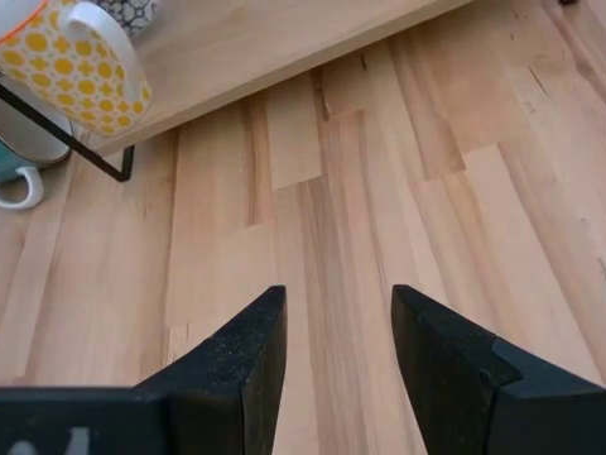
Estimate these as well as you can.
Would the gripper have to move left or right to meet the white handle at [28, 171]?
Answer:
left
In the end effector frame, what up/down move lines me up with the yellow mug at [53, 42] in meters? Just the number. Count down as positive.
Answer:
-0.077
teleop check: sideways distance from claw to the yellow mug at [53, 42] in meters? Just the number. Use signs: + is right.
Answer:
-0.178
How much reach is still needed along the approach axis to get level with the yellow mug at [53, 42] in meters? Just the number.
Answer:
0.201
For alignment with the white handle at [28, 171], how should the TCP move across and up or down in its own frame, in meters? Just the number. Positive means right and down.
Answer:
(-0.295, 0.035)
